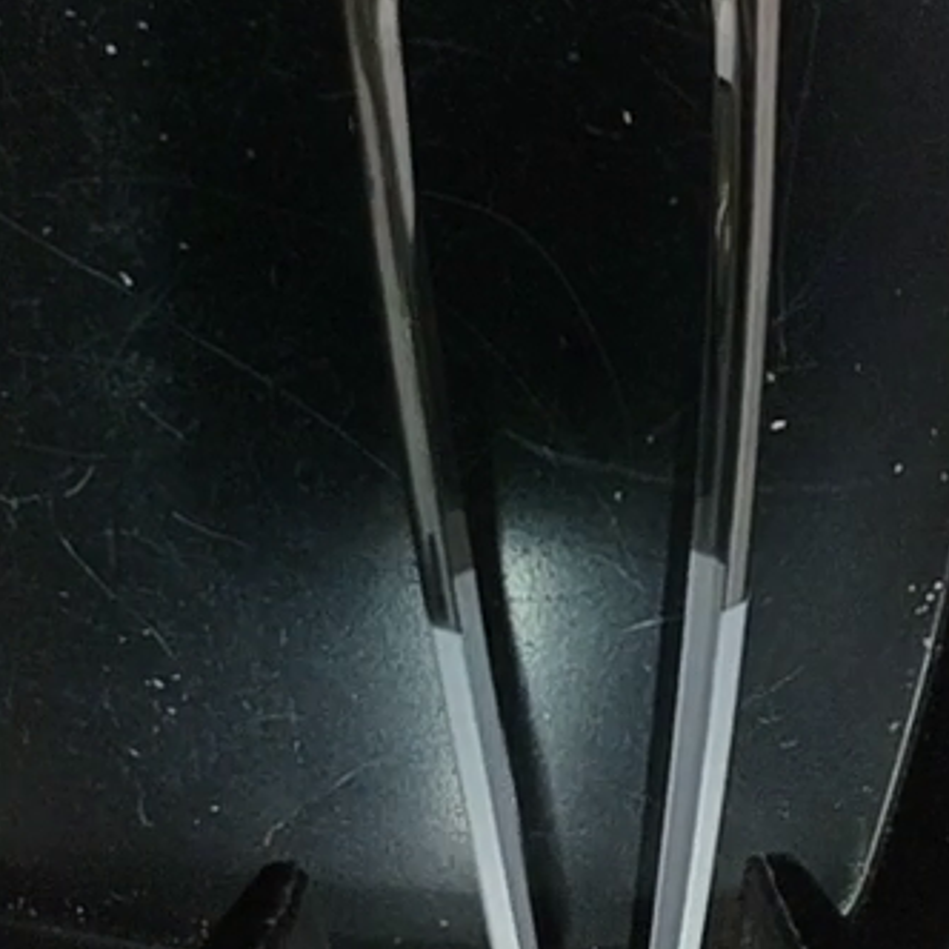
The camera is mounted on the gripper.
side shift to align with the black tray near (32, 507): left: 8.2cm
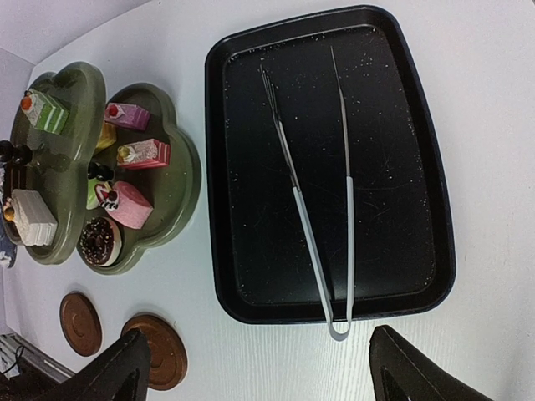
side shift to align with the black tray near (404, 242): right: 14.3cm
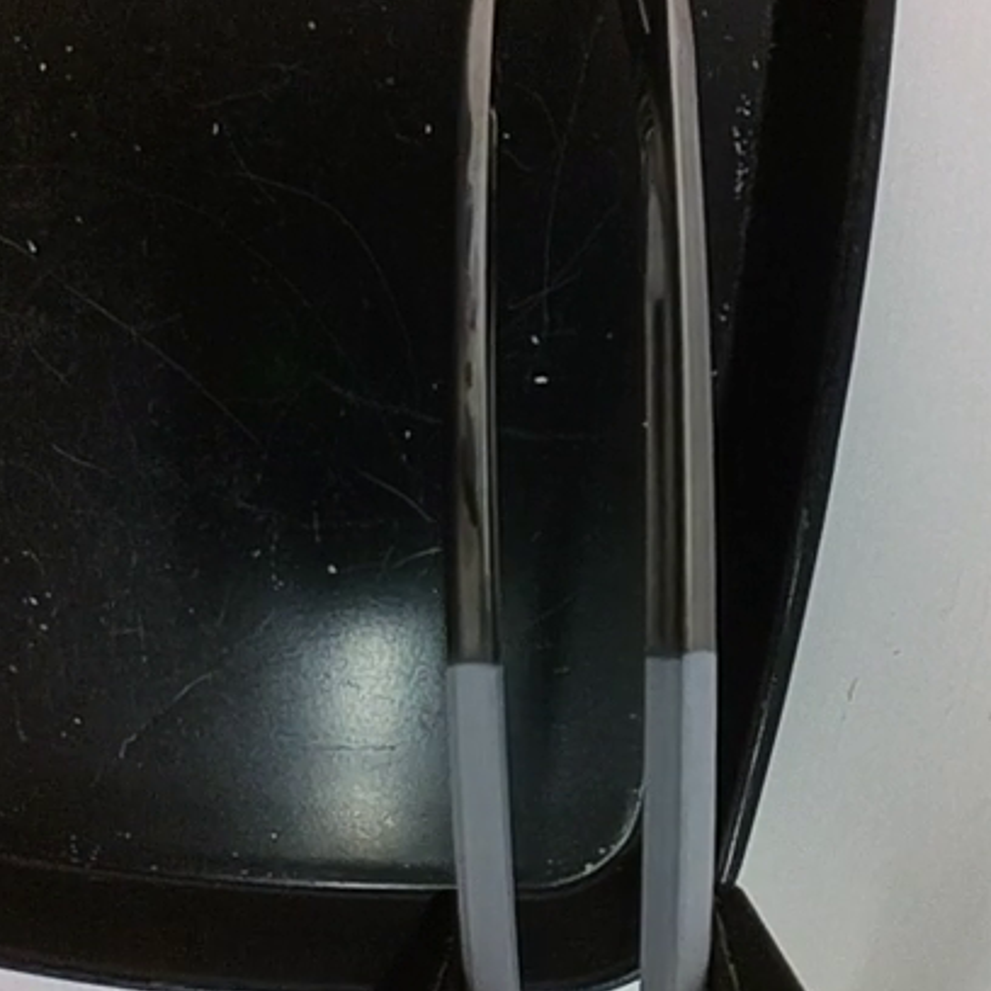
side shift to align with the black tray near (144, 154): left: 8.0cm
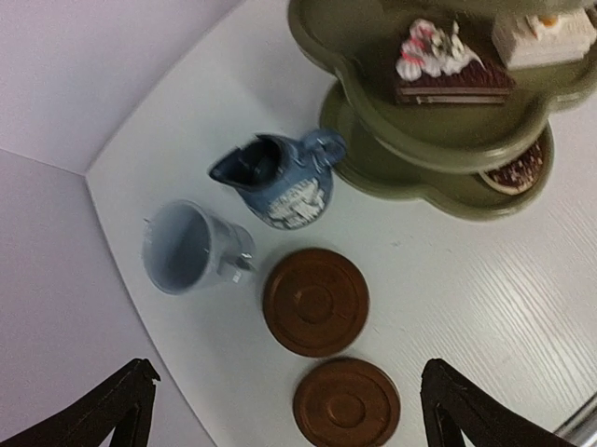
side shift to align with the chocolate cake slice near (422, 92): right: 7.9cm
